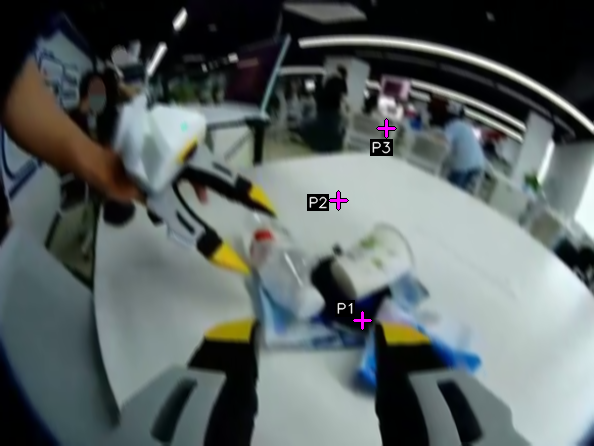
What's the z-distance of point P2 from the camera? 0.482 meters
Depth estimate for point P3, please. 3.028 meters
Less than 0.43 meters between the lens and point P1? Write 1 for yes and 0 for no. 1
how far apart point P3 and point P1 3.526 meters
